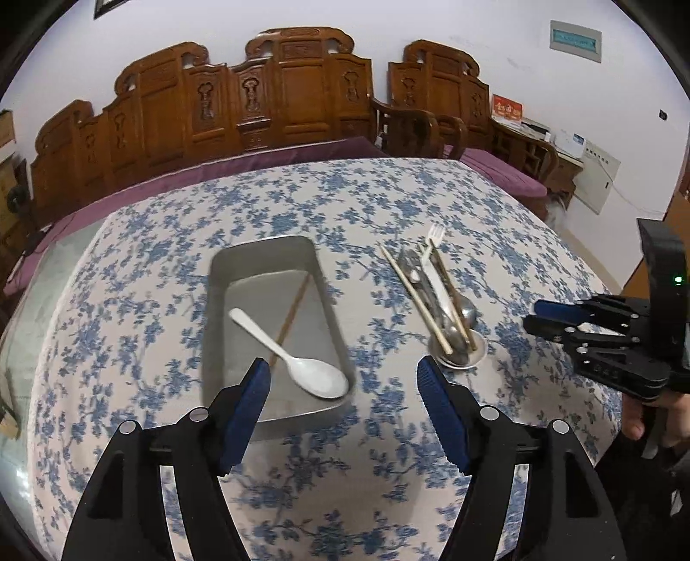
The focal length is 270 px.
Depth difference? the surface at <320, 102> vs. the surface at <255, 237>. Tell me briefly. Roughly 25.0 in farther from the camera.
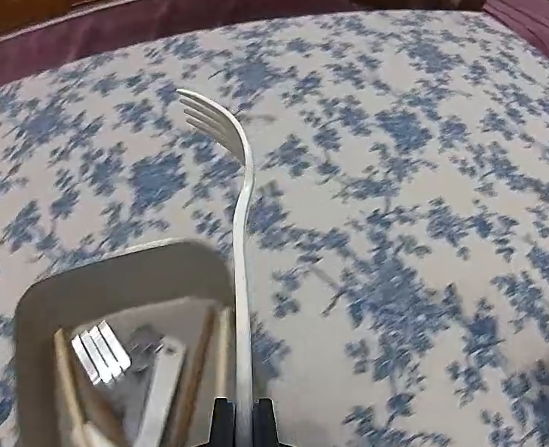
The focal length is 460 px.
Depth difference? the surface at <21, 126> vs. the surface at <194, 367>. Tell me briefly. Roughly 7.4 in farther from the camera.
